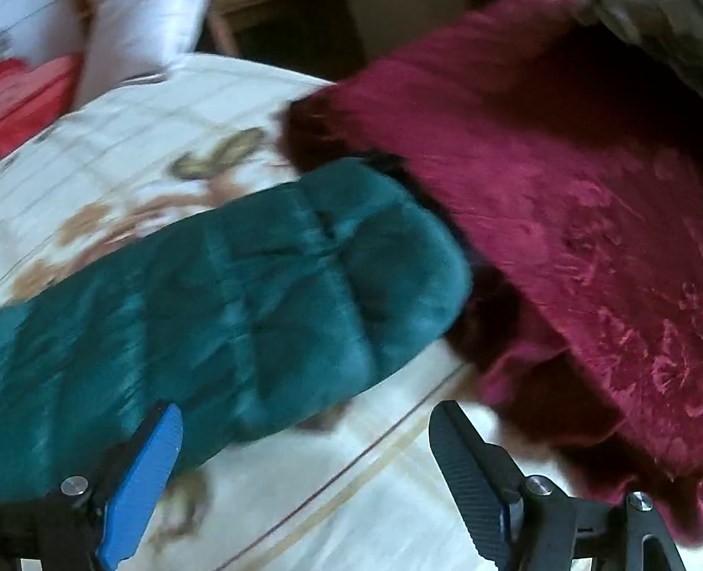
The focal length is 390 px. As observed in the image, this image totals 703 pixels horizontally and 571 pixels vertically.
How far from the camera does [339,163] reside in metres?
0.210

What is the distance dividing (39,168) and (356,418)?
47.7 centimetres

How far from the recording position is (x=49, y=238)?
257mm

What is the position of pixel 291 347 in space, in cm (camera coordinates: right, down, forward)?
(-2.3, 2.4, 15.0)

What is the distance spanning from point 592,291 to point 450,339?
7.6cm

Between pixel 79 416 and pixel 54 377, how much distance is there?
33 mm

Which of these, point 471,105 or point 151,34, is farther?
point 151,34

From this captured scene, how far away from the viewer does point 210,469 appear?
0.145m

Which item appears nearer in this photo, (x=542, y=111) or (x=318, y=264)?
(x=318, y=264)

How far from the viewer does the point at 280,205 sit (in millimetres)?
198

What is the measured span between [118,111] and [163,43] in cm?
15.7

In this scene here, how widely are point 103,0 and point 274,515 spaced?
3.334 ft

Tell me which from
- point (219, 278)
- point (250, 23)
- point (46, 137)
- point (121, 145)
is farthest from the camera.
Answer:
point (250, 23)

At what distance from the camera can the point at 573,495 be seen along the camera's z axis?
12.6 cm

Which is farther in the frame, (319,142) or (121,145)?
(121,145)

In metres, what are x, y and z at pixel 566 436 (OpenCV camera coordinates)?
(0.091, 0.060, 0.134)

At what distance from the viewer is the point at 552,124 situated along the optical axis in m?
0.231

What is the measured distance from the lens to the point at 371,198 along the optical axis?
7.38 inches

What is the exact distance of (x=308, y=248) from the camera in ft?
0.586

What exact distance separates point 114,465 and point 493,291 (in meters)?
0.166

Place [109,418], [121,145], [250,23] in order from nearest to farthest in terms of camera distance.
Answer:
[109,418] → [121,145] → [250,23]

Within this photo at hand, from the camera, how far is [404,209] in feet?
0.589

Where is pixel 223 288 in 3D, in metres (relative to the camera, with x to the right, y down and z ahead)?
(-0.059, 0.001, 0.172)
